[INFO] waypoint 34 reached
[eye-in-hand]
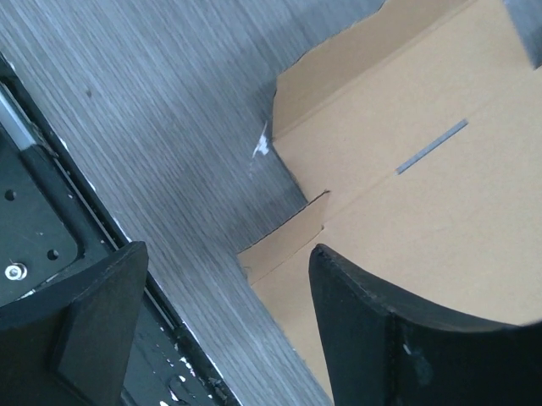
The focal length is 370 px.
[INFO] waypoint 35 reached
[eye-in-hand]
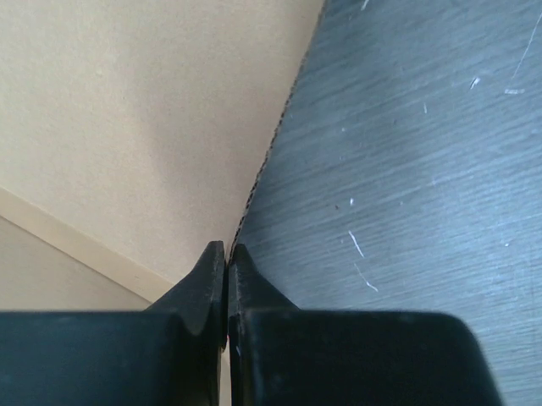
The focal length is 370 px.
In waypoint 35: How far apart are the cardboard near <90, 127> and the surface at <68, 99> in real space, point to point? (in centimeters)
1.9 centimetres
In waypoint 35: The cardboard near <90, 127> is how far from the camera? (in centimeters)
18.9 centimetres
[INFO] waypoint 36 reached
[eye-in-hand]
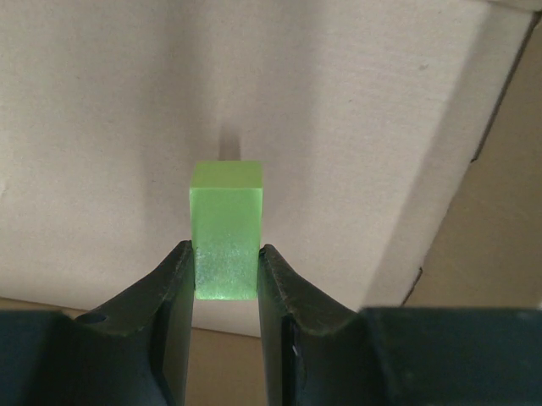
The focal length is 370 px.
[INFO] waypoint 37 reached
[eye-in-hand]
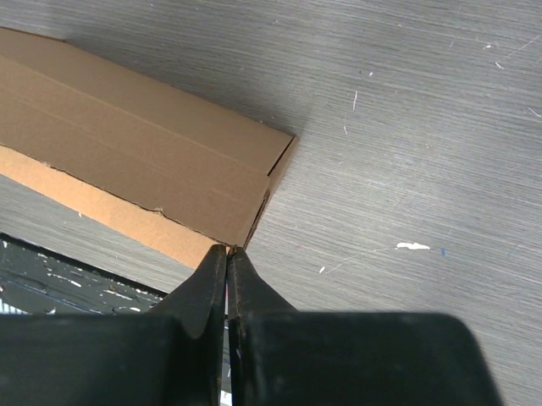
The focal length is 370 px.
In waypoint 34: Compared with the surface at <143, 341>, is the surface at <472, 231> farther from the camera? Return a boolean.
True
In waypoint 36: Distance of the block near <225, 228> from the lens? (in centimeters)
13.0 centimetres
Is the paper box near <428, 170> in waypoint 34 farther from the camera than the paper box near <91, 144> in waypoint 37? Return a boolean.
True
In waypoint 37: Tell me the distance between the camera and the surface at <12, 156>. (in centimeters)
15.7 centimetres
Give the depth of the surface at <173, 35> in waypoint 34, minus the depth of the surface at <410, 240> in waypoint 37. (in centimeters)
-15.2 centimetres
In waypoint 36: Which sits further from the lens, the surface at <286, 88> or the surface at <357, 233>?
The surface at <357, 233>
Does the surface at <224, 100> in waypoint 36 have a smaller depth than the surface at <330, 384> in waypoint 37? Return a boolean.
False
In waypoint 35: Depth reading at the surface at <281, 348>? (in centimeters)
3.2 centimetres
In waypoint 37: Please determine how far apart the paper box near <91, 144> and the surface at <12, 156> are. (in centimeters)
3.5 centimetres
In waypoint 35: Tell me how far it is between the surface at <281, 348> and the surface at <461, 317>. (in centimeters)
21.3 centimetres
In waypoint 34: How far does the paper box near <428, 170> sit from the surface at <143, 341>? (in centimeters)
20.9 centimetres
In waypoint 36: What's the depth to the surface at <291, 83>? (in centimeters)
15.3 centimetres
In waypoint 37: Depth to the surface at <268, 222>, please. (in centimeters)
38.2 centimetres
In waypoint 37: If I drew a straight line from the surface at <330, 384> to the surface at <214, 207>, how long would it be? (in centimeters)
13.9 centimetres
